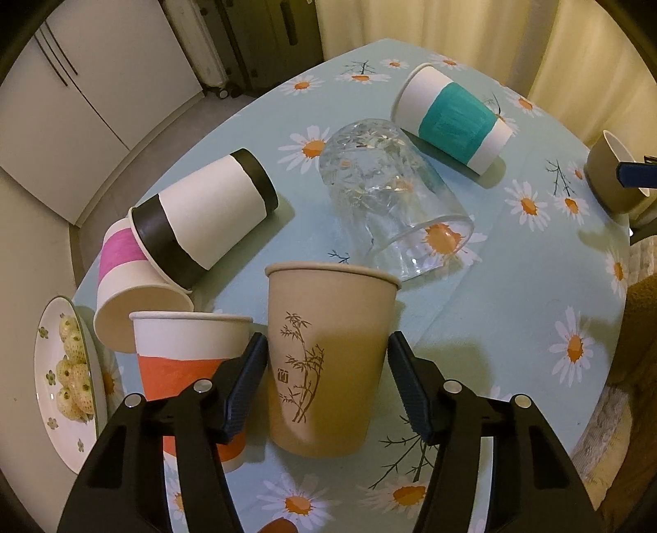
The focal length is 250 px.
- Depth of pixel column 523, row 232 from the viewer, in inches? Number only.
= 6.5
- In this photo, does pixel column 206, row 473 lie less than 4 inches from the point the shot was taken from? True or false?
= true
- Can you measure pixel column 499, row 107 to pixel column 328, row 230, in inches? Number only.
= 11.5
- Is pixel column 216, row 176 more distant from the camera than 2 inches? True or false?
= true
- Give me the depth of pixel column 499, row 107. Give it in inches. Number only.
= 8.7
